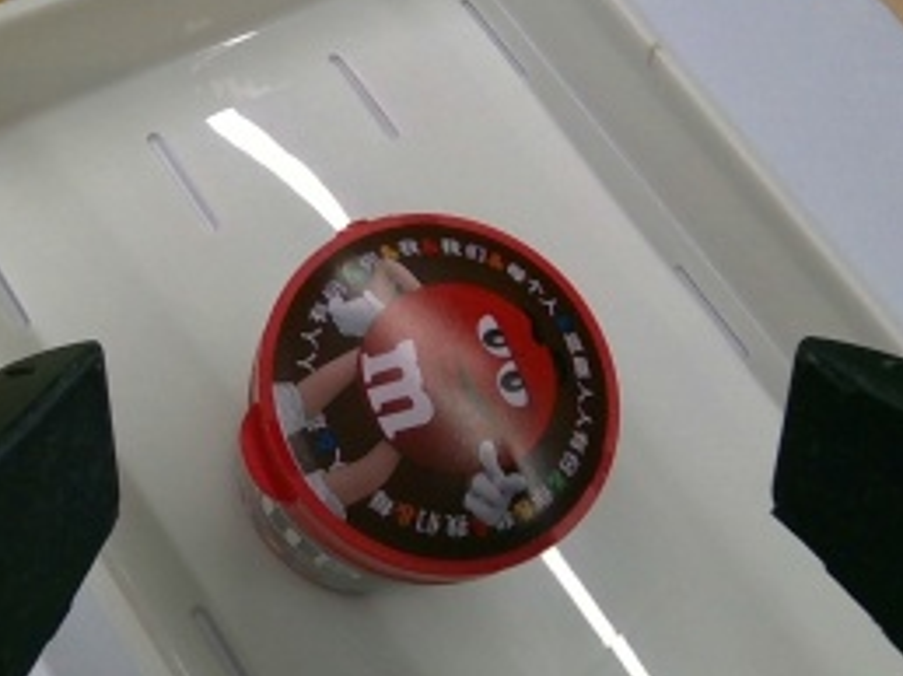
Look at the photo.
1. Moving sideways at a steady speed, the white tray at 103,148 would exit the picture quickest by heading which way, left or right?
left
2. If the image were rotated a full 360 degrees, which side would the white tray at 103,148 be on, left or right?
left
